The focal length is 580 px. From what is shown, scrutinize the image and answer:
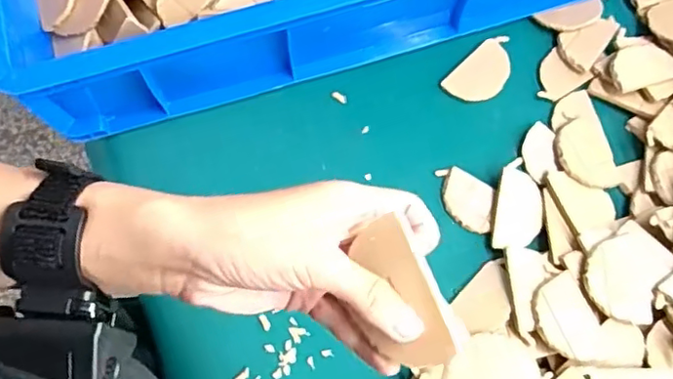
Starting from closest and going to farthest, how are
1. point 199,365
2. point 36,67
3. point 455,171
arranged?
point 36,67, point 199,365, point 455,171

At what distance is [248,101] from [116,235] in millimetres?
305

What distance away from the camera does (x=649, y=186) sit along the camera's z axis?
50.1 centimetres

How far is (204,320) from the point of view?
1.581 ft

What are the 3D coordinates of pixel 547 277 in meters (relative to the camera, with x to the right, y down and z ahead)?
(0.169, 0.071, 0.469)

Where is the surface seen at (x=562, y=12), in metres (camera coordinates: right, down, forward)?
(0.218, -0.171, 0.564)

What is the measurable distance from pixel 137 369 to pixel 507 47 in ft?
1.401

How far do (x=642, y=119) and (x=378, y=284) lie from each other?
0.395 metres

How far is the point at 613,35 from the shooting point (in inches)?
21.77

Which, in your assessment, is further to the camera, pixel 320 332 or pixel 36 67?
pixel 320 332

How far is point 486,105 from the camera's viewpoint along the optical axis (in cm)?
54.3

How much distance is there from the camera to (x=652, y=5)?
56.4 centimetres

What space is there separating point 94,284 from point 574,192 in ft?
1.297

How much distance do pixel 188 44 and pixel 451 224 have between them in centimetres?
26.3

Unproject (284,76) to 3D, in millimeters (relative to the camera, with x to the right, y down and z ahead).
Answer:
(-48, -104, 541)

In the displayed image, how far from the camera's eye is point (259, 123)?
0.544 metres

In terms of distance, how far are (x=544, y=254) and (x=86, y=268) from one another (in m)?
0.366

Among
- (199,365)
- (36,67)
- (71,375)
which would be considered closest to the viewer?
(71,375)

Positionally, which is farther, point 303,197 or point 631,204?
point 631,204

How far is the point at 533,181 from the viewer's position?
51.3 centimetres

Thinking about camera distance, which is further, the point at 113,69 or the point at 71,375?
the point at 113,69

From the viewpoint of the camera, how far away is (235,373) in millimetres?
468

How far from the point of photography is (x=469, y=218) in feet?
1.671
